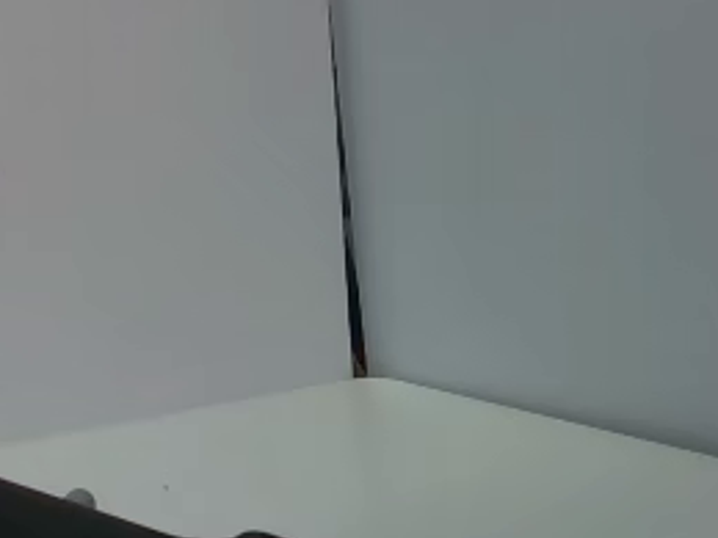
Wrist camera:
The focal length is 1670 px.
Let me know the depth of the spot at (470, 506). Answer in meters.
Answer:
0.692 meters
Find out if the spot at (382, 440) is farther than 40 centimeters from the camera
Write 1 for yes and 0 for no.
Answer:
1
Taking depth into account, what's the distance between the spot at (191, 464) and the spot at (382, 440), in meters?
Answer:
0.096 meters
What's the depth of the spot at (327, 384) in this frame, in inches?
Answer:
37.8 inches
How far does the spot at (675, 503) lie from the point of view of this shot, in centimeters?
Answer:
67.6 centimeters
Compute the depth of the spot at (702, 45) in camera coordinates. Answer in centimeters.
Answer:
71.2 centimeters
